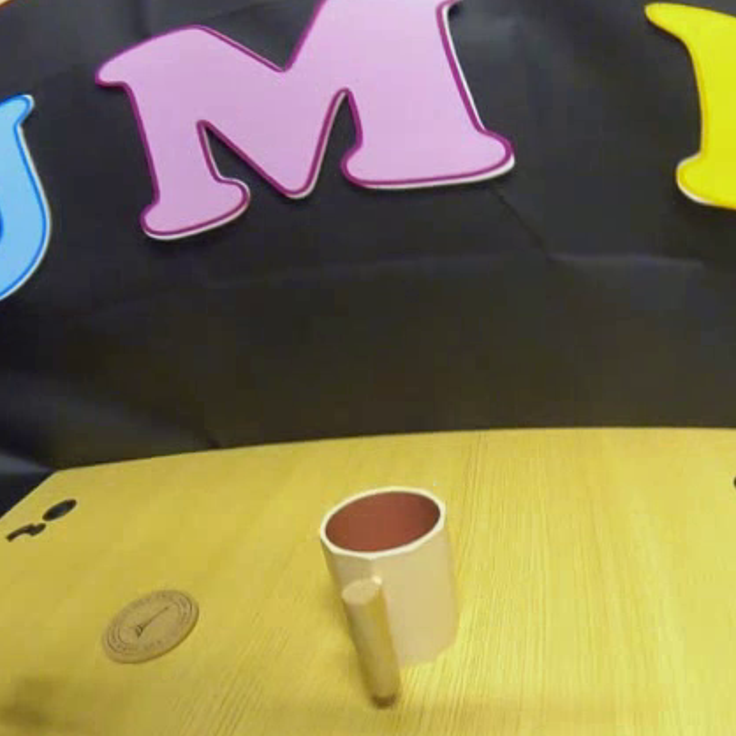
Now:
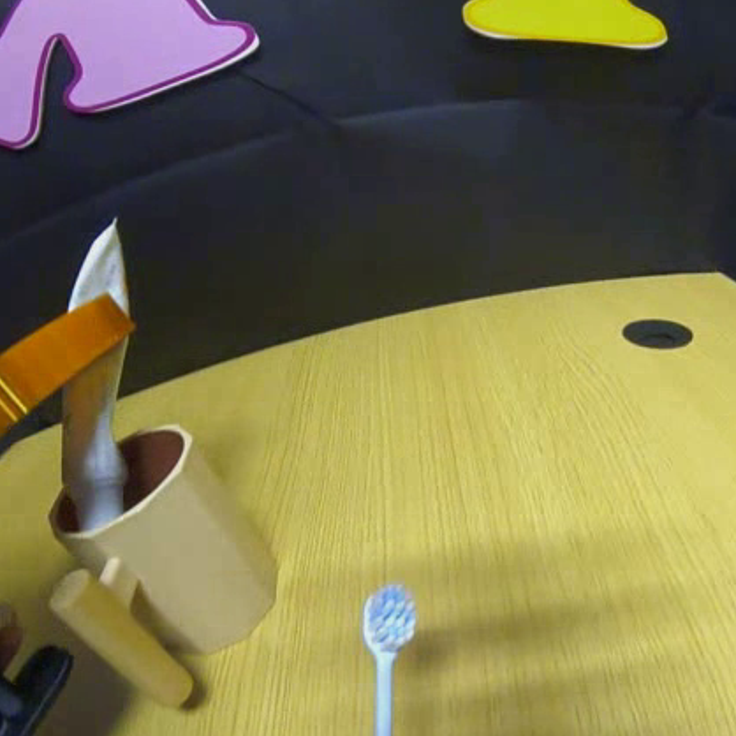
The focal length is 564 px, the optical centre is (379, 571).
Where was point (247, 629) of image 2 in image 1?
[434, 654]
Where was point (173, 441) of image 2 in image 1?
[428, 503]
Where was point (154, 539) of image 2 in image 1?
[403, 571]
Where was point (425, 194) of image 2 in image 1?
[608, 334]
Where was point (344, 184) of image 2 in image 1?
[548, 312]
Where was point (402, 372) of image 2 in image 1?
[560, 480]
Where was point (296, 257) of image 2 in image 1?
[492, 364]
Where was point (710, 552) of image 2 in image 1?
out of view
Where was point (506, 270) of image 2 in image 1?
[653, 407]
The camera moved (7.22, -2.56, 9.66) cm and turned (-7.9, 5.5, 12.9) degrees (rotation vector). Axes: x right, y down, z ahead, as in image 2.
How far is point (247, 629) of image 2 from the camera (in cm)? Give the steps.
In image 1: (434, 654)
Lens distortion: too large to triangulate
Depth ≈ 27.2 cm
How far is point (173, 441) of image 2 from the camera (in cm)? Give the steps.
In image 1: (428, 503)
Lens distortion: too large to triangulate
Depth ≈ 24.6 cm
